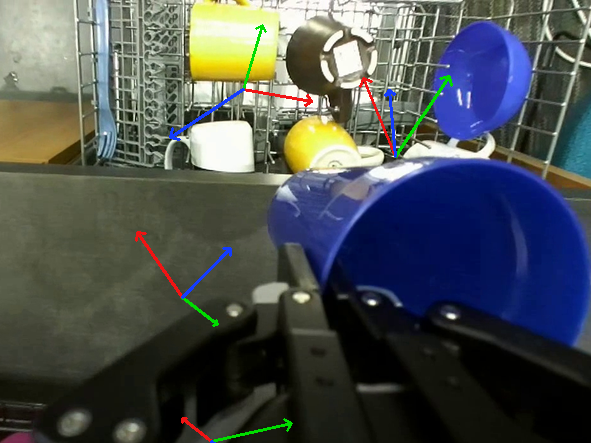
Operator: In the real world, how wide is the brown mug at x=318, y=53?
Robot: 8.1 centimeters
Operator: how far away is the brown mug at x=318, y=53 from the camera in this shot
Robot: 50.8 centimeters
